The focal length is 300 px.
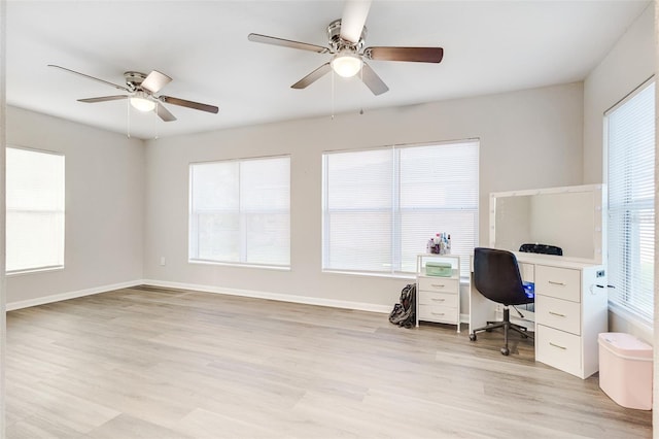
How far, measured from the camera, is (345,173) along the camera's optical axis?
167 inches

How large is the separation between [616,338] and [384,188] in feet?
8.58

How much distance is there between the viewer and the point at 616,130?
8.64ft

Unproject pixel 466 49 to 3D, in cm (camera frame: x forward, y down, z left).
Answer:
(255, -143, -116)

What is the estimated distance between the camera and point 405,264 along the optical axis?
3.94 metres

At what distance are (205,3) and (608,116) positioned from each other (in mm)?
3456

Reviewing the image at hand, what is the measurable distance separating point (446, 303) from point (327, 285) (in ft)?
5.24

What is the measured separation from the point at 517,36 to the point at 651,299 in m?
2.19

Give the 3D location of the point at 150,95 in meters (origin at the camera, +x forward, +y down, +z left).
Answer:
(3.05, -1.25, 1.81)

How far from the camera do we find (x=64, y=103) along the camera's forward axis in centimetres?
378

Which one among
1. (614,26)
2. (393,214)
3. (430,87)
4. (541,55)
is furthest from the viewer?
(393,214)

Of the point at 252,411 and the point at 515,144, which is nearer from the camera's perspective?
the point at 252,411

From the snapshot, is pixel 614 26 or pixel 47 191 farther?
pixel 47 191

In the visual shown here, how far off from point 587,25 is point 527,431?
281 cm

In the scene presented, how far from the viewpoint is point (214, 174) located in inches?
202

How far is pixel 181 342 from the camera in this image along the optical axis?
297 centimetres

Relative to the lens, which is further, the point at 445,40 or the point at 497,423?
the point at 445,40

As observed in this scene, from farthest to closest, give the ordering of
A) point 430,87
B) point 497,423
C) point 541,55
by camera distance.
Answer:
point 430,87 > point 541,55 > point 497,423

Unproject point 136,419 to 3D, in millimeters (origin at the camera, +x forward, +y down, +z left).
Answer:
(1823, 1211, 1167)

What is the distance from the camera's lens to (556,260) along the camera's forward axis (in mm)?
2818

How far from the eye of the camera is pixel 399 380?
2268mm

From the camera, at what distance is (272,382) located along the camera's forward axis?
7.31 feet

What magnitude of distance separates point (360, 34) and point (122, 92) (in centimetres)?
300
